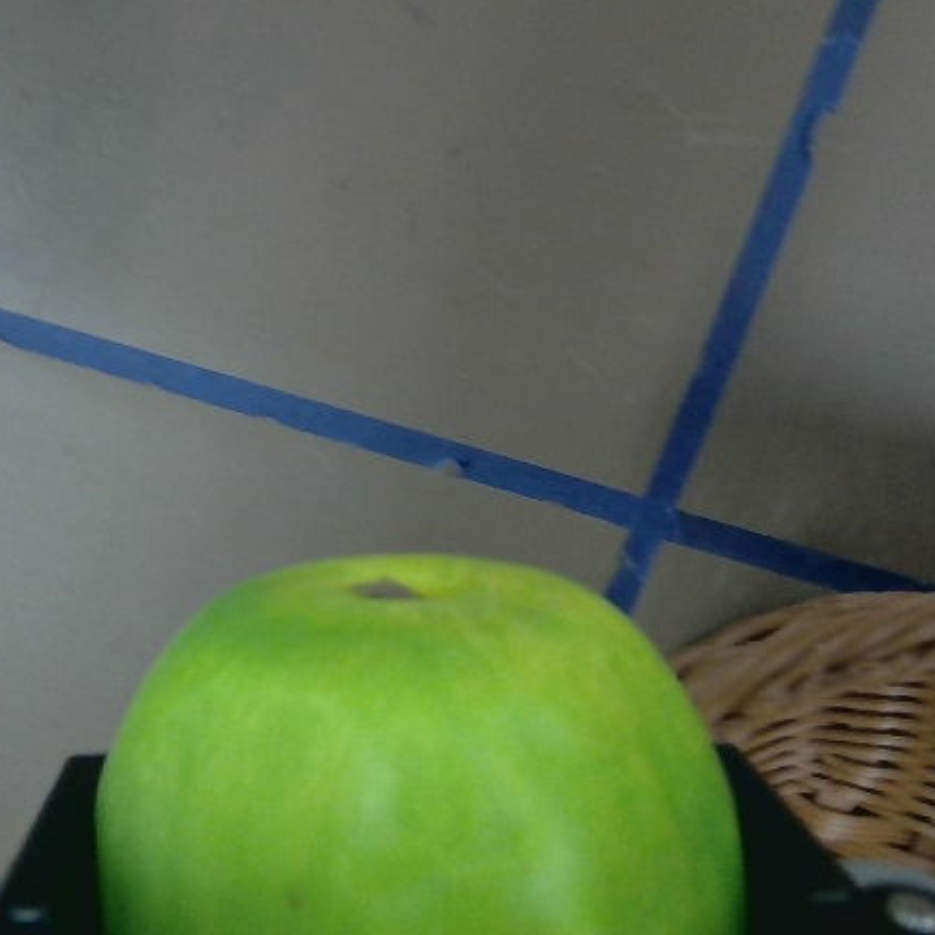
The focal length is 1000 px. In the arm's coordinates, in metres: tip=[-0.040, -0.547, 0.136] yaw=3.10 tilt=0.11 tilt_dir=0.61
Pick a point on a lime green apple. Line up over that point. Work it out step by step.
Lime green apple: pixel (400, 741)
Going straight down, the gripper lands at: (402, 526)
Error right in the picture ≈ 0.001 m
Error up in the picture ≈ 0.018 m (measured parallel to the ground, though from here the point appears below the landing spot)
Picture right, in the arm's axes = (cos(yaw), sin(yaw)) = (cos(3.10), sin(3.10)) = (-0.999, 0.042)
Picture up, in the arm's axes = (-sin(yaw), cos(yaw)) = (-0.042, -0.999)
Move = error right × picture right + error up × picture up = 0.001 × (-0.999, 0.042) + 0.018 × (-0.042, -0.999) = (-0.002, -0.018) m
Target = tip + move = (-0.040, -0.547) + (-0.002, -0.018) = (-0.042, -0.565) m
Distance to move = √((-0.002)² + (-0.018)²) = 0.018 m
Already lined up (within 0.02 m)? 0.018 < 0.02, so yes
